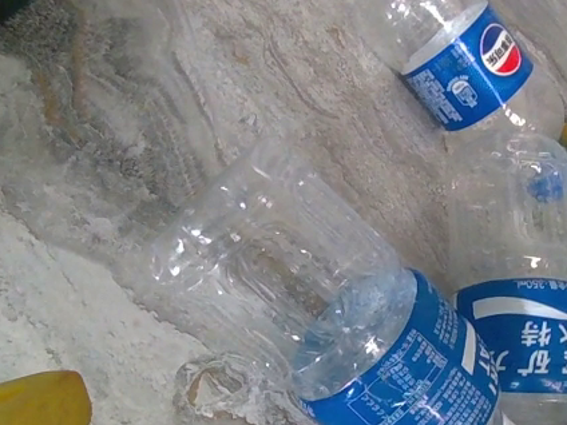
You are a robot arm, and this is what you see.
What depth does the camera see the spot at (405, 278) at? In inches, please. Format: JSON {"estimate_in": 7.1}
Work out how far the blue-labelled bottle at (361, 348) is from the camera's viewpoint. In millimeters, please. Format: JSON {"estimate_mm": 165}
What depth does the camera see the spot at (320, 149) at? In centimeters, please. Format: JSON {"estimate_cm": 25.0}
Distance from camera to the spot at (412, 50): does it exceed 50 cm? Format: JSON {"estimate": false}
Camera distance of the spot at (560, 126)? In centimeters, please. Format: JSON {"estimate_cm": 26.7}
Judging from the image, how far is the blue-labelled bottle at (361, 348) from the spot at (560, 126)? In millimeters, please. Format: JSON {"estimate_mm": 184}
